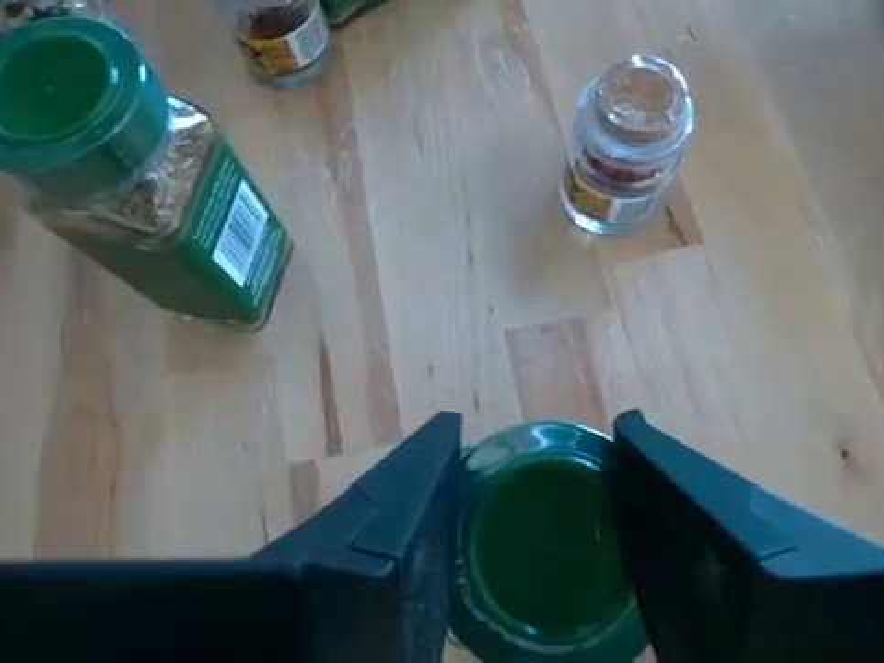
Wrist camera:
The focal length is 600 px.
Q1. Where the white-lidded jar at [636, 111] is the reference, is the green-lidded spice jar at [124, 162] right or left of it in the photo?
(A) right (B) left
A1. (B)

Q2. The white-lidded jar at [636, 111] wider than 2.2 cm?
(A) No (B) Yes
A2. (B)

